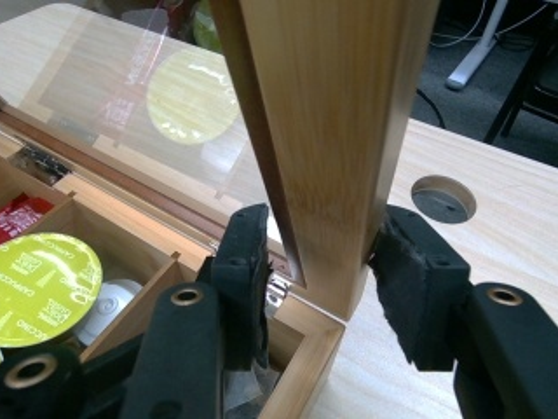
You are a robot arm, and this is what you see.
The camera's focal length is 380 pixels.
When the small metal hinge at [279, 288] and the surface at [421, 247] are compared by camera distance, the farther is the small metal hinge at [279, 288].
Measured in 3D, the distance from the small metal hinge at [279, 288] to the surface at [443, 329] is 93 millimeters.
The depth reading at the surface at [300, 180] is 76 millimeters.
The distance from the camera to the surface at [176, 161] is 178 millimeters.
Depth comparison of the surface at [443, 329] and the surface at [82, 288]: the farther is the surface at [82, 288].
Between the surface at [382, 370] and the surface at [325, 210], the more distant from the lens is the surface at [382, 370].
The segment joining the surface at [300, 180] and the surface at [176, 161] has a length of 116 millimeters.
